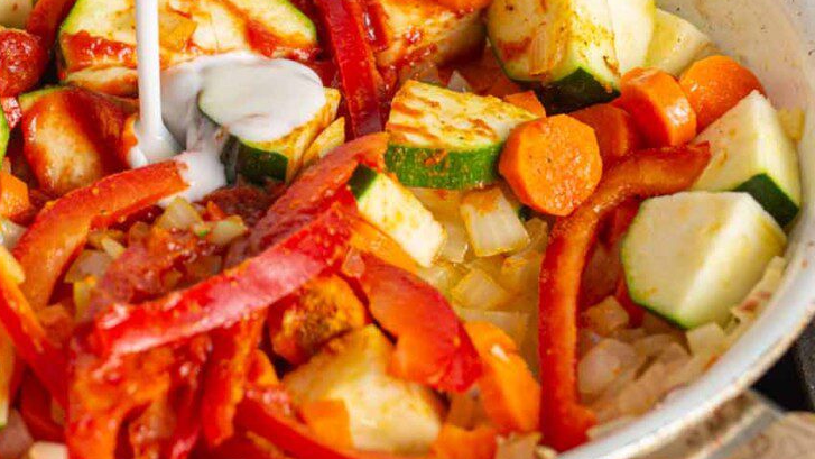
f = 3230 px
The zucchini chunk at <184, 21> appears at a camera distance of 76.3 cm.
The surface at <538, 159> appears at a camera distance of 72.9 cm.
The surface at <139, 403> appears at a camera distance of 66.9 cm.
